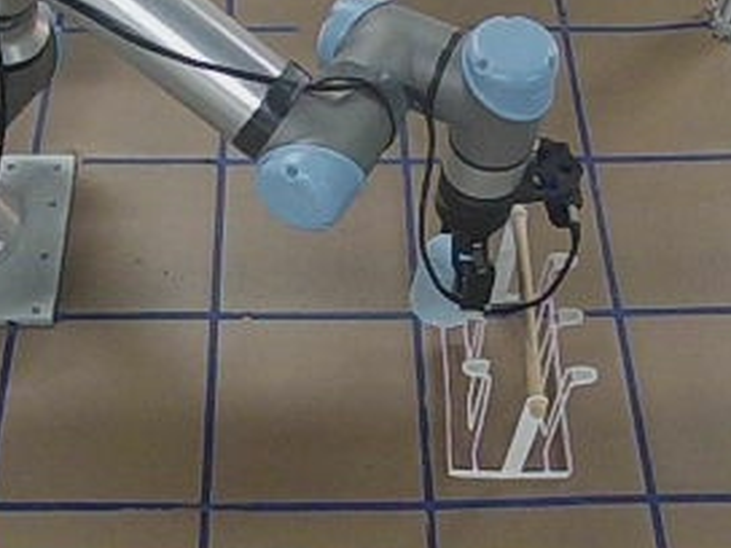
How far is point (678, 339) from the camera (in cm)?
116.0
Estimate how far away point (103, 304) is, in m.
1.193
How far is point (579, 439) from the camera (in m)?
1.100
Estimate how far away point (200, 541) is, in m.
1.044
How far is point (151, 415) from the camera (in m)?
1.118
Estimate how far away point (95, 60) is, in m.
1.391
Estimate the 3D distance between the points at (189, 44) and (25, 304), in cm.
54.5
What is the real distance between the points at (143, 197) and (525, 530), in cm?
63.1
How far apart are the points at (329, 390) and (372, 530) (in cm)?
17.3
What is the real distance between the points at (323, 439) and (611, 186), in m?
0.516
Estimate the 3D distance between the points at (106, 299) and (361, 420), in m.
0.345
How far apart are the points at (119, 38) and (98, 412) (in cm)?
50.2
